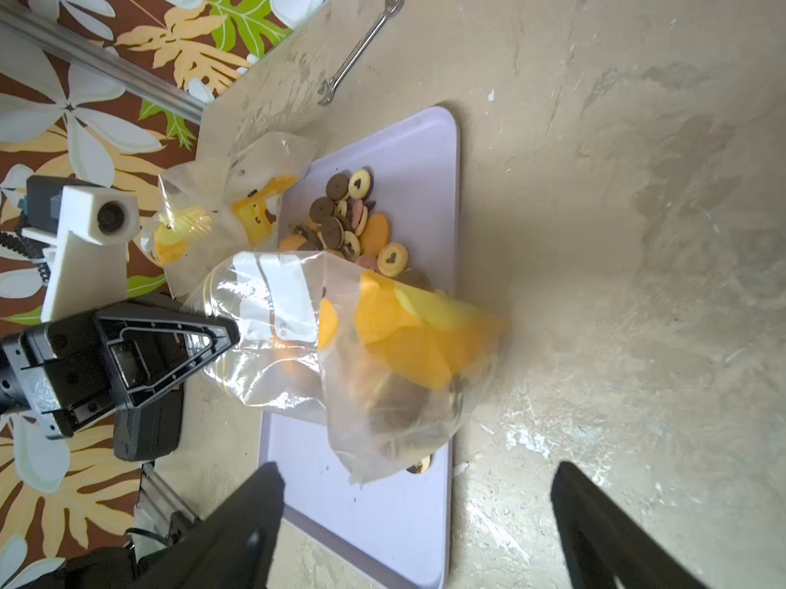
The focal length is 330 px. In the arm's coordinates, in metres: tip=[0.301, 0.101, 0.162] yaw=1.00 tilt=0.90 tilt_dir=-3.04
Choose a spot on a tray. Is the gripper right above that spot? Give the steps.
Tray: pixel (383, 524)
Spot straight below the gripper: (563, 418)
Error right in the image: about -0.156 m
Error up in the image: about -0.096 m
Image right, in the arm's axes = (cos(yaw), sin(yaw)) = (cos(1.00), sin(1.00)) = (0.540, 0.841)
Image up, in the arm's axes = (-sin(yaw), cos(yaw)) = (-0.841, 0.540)
Move = error right * image right + error up * image up = -0.156 * (0.540, 0.841) + (-0.096) * (-0.841, 0.540) = (-0.004, -0.183) m
Target = tip + move = (0.301, 0.101) + (-0.004, -0.183) = (0.297, -0.082) m
Distance to move = sqrt((-0.004)^2 + (-0.183)^2) = 0.183 m
Lined up (within 0.02 m)? 0.183 >= 0.02, so no
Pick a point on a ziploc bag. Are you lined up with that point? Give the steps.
Ziploc bag: pixel (363, 354)
Spot straight below the gripper: (563, 418)
Error right in the image: about -0.057 m
Error up in the image: about 0.036 m
Image right, in the arm's axes = (cos(yaw), sin(yaw)) = (cos(1.00), sin(1.00)) = (0.540, 0.841)
Image up, in the arm's axes = (-sin(yaw), cos(yaw)) = (-0.841, 0.540)
Move = error right * image right + error up * image up = -0.057 * (0.540, 0.841) + 0.036 * (-0.841, 0.540) = (-0.061, -0.028) m
Target = tip + move = (0.301, 0.101) + (-0.061, -0.028) = (0.240, 0.073) m
Distance to move = sqrt((-0.061)^2 + (-0.028)^2) = 0.067 m
Lined up (within 0.02 m)? 0.067 >= 0.02, so no
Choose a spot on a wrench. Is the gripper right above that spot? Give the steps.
Wrench: pixel (324, 100)
Spot straight below the gripper: (563, 418)
Error right in the image: about -0.257 m
Error up in the image: about 0.337 m
Image right, in the arm's axes = (cos(yaw), sin(yaw)) = (cos(1.00), sin(1.00)) = (0.540, 0.841)
Image up, in the arm's axes = (-sin(yaw), cos(yaw)) = (-0.841, 0.540)
Move = error right * image right + error up * image up = -0.257 * (0.540, 0.841) + 0.337 * (-0.841, 0.540) = (-0.422, -0.034) m
Target = tip + move = (0.301, 0.101) + (-0.422, -0.034) = (-0.121, 0.067) m
Distance to move = sqrt((-0.422)^2 + (-0.034)^2) = 0.423 m
Lined up (within 0.02 m)? 0.423 >= 0.02, so no
